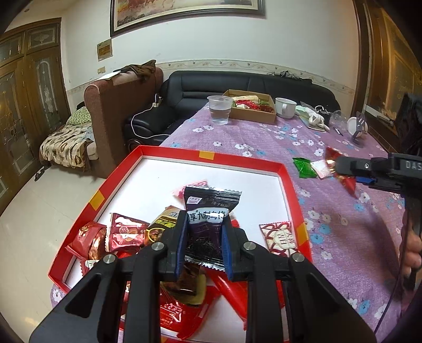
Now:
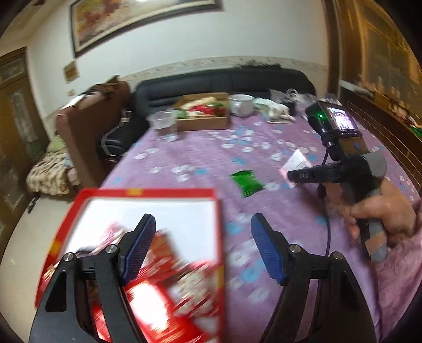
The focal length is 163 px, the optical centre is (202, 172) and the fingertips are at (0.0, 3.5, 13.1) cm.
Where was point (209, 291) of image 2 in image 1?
[296, 246]
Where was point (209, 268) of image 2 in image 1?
[290, 227]
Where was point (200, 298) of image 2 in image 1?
[291, 251]
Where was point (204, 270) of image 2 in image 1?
[286, 228]
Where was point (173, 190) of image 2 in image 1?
[245, 159]
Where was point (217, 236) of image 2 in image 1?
[292, 201]
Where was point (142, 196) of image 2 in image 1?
[211, 161]
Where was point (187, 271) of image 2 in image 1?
[271, 229]
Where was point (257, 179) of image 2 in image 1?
[309, 167]
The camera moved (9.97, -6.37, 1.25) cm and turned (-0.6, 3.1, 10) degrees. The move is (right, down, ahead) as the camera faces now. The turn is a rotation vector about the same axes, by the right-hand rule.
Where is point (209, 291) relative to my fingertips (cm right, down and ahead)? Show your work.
Match in image 1: (296, 246)
Lens distortion: too large to triangulate
Estimated depth ≈ 13.6 cm
Right of the camera ≈ 0.7 cm
Down from the camera ≈ 12.3 cm
From the fingertips = (right, down, depth) − fingertips = (0.7, 12.3, 13.6) − (0.0, 3.5, 13.1) = (0.7, 8.8, 0.5) cm
Between the fingers? no
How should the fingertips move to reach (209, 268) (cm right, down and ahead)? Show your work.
Match in image 1: (290, 227)
Lens distortion: too large to triangulate
Estimated depth ≈ 16.6 cm
Right of the camera ≈ 0.8 cm
Down from the camera ≈ 11.2 cm
From the fingertips = (right, down, depth) − fingertips = (0.8, 11.2, 16.6) − (0.0, 3.5, 13.1) = (0.8, 7.7, 3.5) cm
Between the fingers? no
